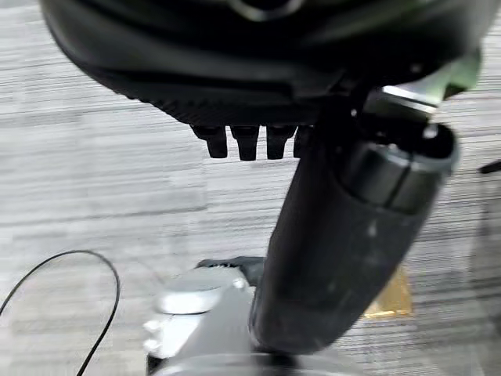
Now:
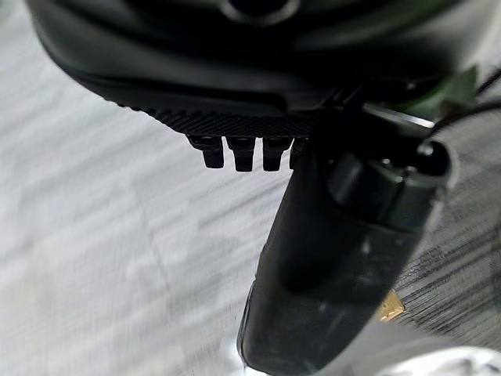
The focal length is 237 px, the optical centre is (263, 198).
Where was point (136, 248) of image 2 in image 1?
[187, 169]
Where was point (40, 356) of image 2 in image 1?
[68, 233]
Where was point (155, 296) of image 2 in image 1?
[193, 218]
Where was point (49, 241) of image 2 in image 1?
[104, 131]
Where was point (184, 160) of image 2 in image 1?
hidden
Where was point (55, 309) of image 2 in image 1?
[95, 196]
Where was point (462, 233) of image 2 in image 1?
[486, 263]
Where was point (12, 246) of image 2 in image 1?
[64, 122]
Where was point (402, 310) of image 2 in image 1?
[409, 309]
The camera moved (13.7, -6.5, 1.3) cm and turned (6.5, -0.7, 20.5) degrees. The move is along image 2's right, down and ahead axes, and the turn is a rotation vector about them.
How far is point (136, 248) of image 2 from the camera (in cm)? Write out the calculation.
Match in image 1: (187, 169)
Lens distortion: small
Without the rotation = (187, 169) rotated by (-6.5, 0.7, -20.5) degrees = (190, 223)
Parallax in x = 190 − 136 = 54 px
Pixels from centre = 190 − 263 = -73 px
Depth = (focal length × move right − pixels from centre × move ahead) ÷ parallax = (237 × 13.7 − (-73) × 1.3) ÷ 54 = (3246.9 − (-94.9)) ÷ 54 = 3341.8 ÷ 54 = 61.9 cm
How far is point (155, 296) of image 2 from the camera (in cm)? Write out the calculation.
Match in image 1: (193, 218)
Lens distortion: small
Without the rotation = (193, 218) rotated by (-6.5, 0.7, -20.5) degrees = (211, 268)
Parallax in x = 211 − 155 = 56 px
Pixels from centre = 211 − 263 = -52 px
Depth = (focal length × move right − pixels from centre × move ahead) ÷ parallax = (237 × 13.7 − (-52) × 1.3) ÷ 56 = (3246.9 − (-67.6)) ÷ 56 = 3314.5 ÷ 56 = 59.2 cm
